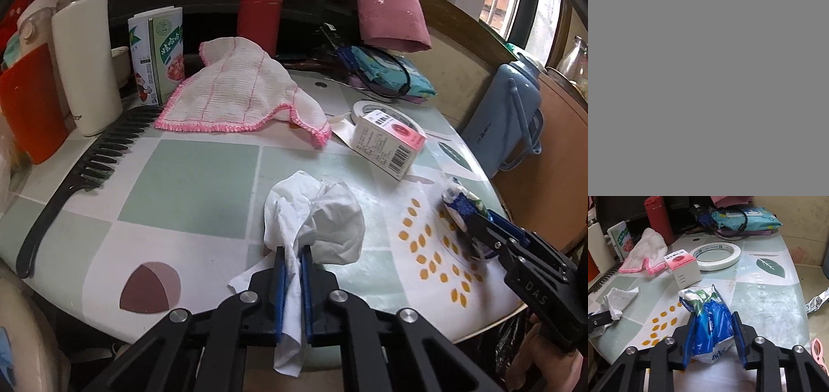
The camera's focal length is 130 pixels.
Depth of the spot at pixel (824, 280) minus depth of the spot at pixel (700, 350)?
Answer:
Just about 0.215 m.
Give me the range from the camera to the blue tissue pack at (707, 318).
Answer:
Estimated at 0.113 m.
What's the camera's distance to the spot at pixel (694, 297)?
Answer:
It's about 0.127 m away.
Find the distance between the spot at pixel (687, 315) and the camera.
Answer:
Looks like 0.158 m.
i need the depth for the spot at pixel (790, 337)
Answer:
I'd say 0.107 m.
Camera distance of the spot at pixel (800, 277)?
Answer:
Around 0.349 m.
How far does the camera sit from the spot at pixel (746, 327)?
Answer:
Estimated at 0.095 m.
